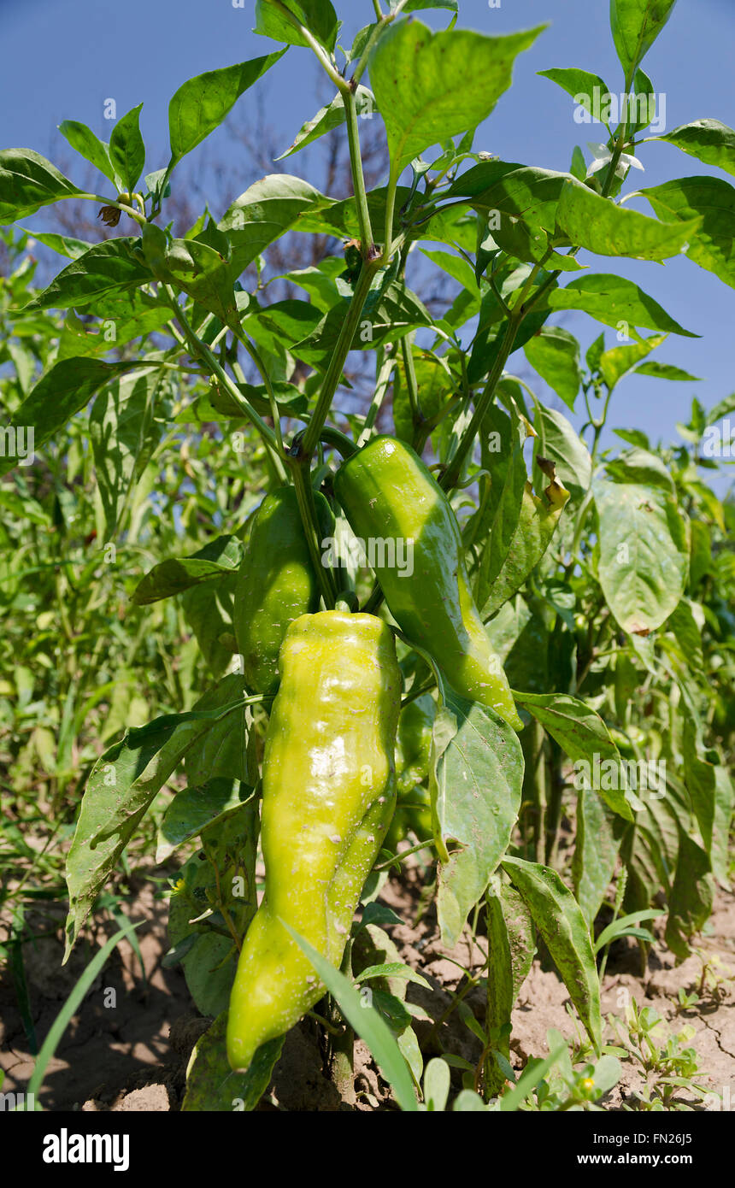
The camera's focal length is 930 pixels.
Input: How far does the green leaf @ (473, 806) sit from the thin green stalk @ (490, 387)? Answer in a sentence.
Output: Going straight from the thin green stalk @ (490, 387) to the green leaf @ (473, 806) covers 145 mm.
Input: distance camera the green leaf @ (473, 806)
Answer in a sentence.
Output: From the viewpoint of this photo, the green leaf @ (473, 806) is 281 mm away.
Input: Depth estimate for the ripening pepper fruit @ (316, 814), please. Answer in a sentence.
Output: In this image, the depth of the ripening pepper fruit @ (316, 814) is roughly 276 mm.
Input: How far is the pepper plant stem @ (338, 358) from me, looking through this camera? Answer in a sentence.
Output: The estimated depth of the pepper plant stem @ (338, 358) from the camera is 306 mm.
